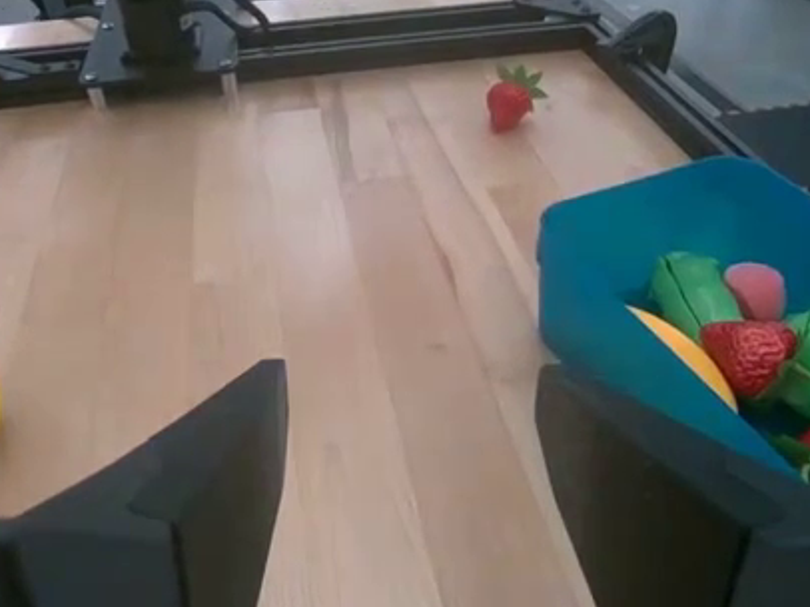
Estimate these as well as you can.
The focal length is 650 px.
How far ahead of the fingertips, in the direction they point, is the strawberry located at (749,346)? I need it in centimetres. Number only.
14.0

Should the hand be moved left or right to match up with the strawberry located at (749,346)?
right

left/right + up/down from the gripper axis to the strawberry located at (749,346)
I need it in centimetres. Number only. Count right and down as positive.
(14.9, 5.3)

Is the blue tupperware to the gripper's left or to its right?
right

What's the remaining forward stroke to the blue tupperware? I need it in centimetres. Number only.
23.3

